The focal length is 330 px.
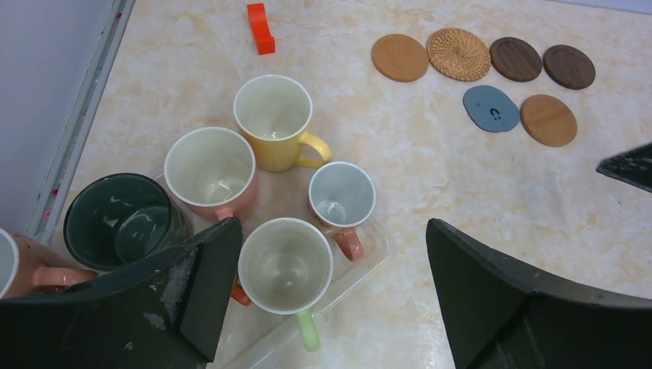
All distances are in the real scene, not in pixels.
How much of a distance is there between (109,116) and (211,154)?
0.615ft

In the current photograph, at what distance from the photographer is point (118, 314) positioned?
6.5cm

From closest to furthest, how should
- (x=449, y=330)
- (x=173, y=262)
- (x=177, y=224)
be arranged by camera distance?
(x=173, y=262)
(x=449, y=330)
(x=177, y=224)

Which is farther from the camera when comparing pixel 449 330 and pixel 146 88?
pixel 146 88

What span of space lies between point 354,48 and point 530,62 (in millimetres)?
297

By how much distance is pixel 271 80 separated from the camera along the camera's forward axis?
0.353m

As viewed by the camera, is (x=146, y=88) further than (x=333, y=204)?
Yes

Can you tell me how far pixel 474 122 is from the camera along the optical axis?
1.611 ft

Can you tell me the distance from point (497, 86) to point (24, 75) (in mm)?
645

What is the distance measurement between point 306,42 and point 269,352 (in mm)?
427

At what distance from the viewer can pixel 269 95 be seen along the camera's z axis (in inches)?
14.61

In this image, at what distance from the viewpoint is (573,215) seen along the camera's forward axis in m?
0.453

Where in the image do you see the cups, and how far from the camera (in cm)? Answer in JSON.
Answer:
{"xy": [274, 116], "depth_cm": 40.8}

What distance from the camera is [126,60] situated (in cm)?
45.9

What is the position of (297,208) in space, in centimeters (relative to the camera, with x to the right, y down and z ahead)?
(-4.1, 3.0, 41.0)

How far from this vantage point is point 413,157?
457mm

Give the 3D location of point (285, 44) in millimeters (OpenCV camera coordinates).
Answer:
(-70, -213, 503)

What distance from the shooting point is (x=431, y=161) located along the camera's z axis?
458 millimetres
